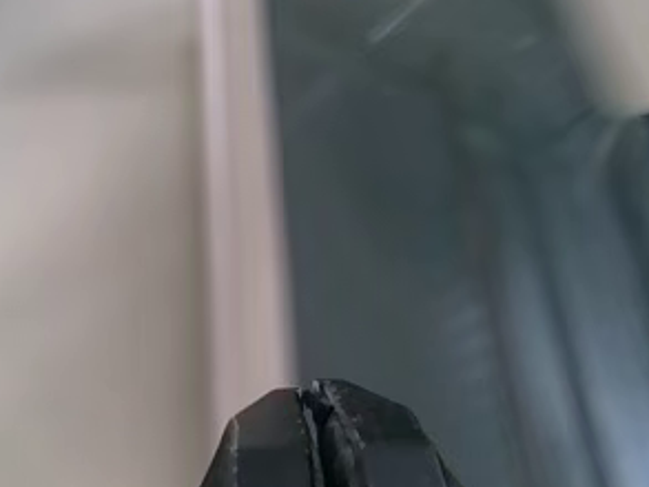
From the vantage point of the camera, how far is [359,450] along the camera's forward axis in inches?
2.85

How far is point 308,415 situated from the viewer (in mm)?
81

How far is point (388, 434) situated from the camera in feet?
0.247

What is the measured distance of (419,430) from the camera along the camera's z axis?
77mm
